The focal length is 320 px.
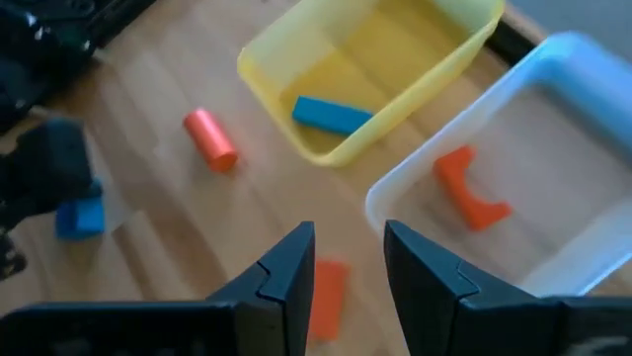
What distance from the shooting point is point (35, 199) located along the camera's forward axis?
0.24m

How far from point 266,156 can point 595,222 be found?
283 mm

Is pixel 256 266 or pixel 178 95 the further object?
pixel 178 95

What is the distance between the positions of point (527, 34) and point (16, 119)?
0.59 m

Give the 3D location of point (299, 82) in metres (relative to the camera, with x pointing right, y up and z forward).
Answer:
(-0.022, 0.100, 0.332)

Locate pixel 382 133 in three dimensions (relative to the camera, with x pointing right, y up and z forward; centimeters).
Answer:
(5.6, 4.1, 29.1)

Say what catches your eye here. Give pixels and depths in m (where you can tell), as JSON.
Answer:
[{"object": "blue bar", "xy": [331, 114], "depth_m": 0.300}, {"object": "clear tray", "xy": [553, 188]}, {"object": "orange arch", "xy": [461, 188], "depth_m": 0.257}]

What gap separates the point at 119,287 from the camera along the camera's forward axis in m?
0.33

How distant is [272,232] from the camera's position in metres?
0.30

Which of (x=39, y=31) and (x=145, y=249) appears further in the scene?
(x=39, y=31)

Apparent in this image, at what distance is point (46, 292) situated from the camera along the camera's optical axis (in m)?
0.35

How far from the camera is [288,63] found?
0.31m

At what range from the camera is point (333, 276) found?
0.873 ft

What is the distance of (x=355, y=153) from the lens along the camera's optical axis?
0.29m

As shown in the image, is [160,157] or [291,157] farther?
[160,157]

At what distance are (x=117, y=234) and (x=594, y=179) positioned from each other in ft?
1.47

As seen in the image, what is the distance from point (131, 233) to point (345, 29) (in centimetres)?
31.0

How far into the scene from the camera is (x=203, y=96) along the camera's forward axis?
1.176 feet
